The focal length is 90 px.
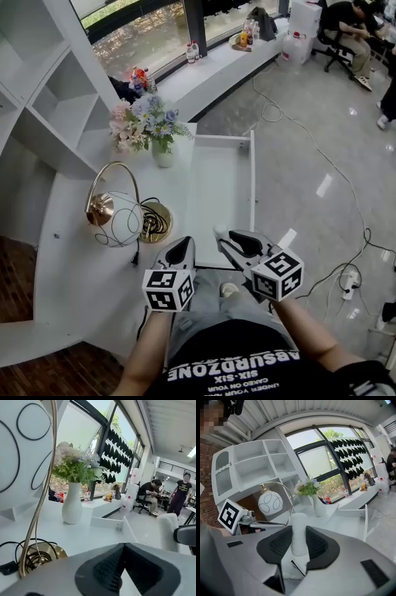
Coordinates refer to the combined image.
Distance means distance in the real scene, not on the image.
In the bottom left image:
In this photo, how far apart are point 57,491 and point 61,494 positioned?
0.400ft

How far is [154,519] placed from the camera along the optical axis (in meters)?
2.214

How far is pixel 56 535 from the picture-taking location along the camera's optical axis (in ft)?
1.150

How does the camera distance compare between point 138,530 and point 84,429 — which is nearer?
point 84,429

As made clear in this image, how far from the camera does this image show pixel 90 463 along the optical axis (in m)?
0.314

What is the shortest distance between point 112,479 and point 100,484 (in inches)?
16.87

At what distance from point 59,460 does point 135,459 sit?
11.224ft

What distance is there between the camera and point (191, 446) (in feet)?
5.700

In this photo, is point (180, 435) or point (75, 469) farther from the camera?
point (180, 435)

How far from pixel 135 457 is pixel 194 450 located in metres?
2.157

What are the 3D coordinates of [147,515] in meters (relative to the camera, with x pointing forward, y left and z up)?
(2.467, -1.571, -0.567)

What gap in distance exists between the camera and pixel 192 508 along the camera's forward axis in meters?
1.420

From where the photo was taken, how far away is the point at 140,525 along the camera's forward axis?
1.867 meters

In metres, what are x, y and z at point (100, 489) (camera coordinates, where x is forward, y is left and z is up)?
(2.149, -0.052, 0.196)

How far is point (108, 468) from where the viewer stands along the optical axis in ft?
6.556

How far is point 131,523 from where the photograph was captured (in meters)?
1.902

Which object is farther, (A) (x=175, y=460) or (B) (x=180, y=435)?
(A) (x=175, y=460)
